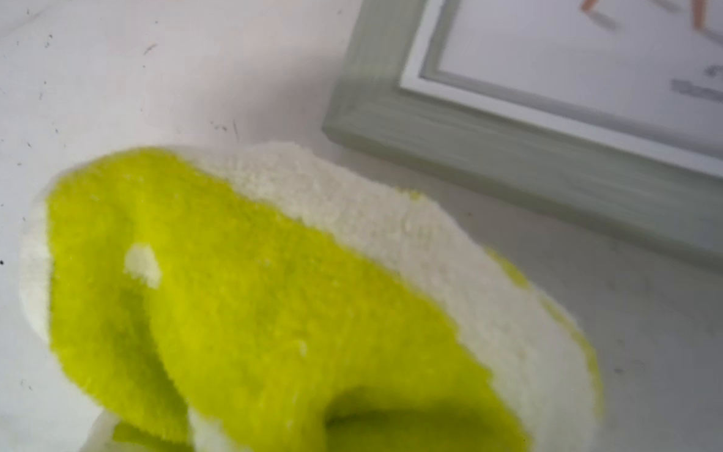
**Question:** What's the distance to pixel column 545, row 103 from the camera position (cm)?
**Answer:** roughly 13.4 centimetres

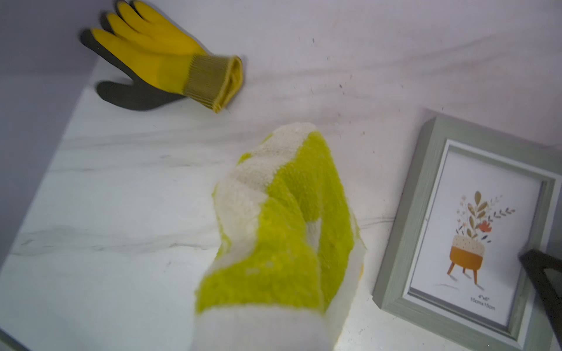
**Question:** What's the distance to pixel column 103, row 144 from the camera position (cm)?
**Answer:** roughly 27.4 centimetres

